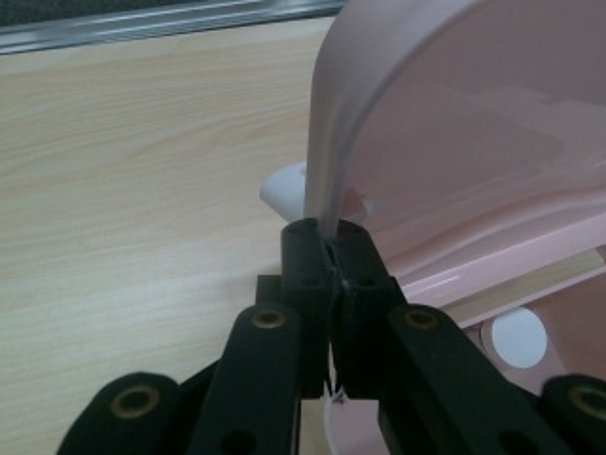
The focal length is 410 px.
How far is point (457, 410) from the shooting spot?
5.4cm

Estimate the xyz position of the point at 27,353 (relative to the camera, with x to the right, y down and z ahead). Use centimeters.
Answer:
(-19.6, 9.0, 28.1)

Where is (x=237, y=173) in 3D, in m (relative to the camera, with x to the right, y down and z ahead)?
(-0.055, -0.045, 0.340)

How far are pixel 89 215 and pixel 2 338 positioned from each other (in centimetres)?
10.6

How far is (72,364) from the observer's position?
28.3 cm

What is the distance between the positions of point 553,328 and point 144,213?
330 mm

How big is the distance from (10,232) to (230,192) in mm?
170

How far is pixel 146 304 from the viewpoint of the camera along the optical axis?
302mm

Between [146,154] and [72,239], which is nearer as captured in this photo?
[72,239]

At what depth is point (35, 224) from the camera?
12.00 inches

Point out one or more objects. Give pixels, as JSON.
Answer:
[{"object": "lid", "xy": [326, 160]}]

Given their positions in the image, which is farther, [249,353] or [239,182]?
[239,182]

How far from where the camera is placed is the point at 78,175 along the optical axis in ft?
1.049

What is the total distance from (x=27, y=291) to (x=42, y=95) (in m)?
0.164

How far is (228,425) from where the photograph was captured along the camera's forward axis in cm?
5.1

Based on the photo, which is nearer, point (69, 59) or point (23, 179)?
point (23, 179)

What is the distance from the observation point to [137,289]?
30.4 centimetres

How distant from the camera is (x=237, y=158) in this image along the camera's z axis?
1.129 ft
